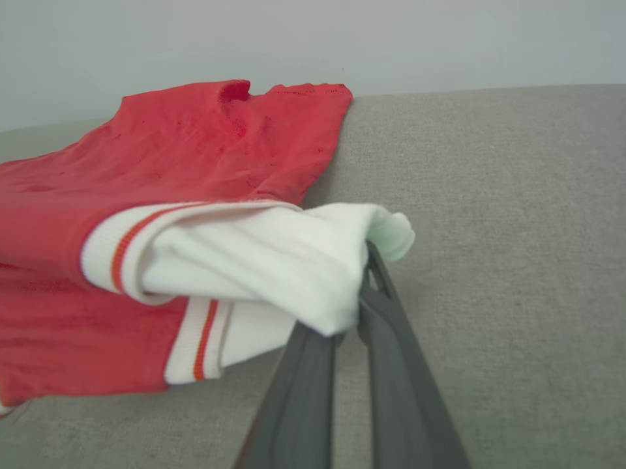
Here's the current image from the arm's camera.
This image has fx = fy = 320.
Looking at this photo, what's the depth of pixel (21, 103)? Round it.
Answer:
approximately 65 centimetres
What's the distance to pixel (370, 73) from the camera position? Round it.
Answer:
approximately 48 centimetres
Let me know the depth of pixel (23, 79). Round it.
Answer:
approximately 61 centimetres
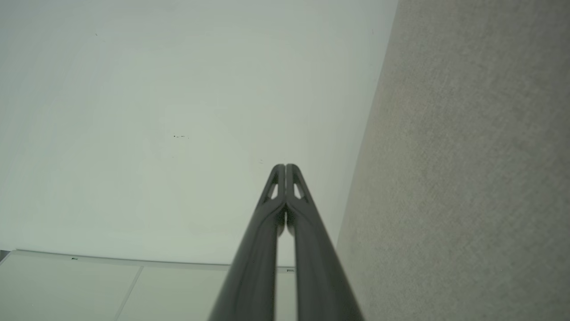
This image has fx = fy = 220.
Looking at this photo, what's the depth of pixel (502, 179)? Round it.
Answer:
approximately 14 centimetres
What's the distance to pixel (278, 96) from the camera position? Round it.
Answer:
approximately 58 centimetres
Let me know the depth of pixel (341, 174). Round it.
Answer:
approximately 73 centimetres
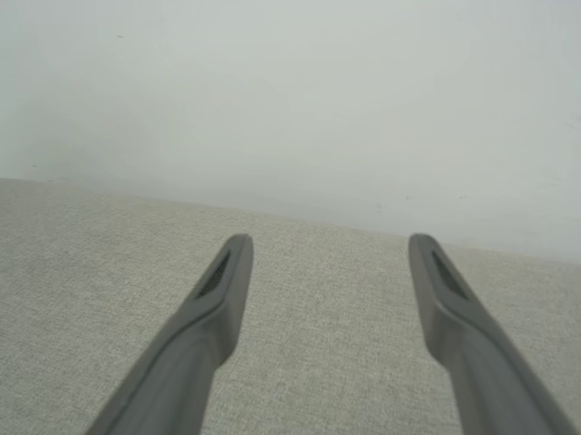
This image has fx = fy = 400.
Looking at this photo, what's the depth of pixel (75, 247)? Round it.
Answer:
approximately 38 centimetres
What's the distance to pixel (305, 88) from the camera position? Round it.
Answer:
approximately 51 centimetres
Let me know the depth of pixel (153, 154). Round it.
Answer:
approximately 64 centimetres
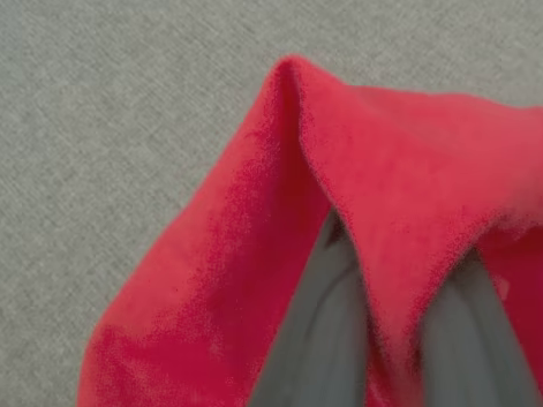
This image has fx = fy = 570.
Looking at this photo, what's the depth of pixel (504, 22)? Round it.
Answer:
approximately 22 centimetres
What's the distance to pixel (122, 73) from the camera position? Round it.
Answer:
approximately 24 centimetres
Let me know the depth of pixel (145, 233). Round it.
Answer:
approximately 21 centimetres
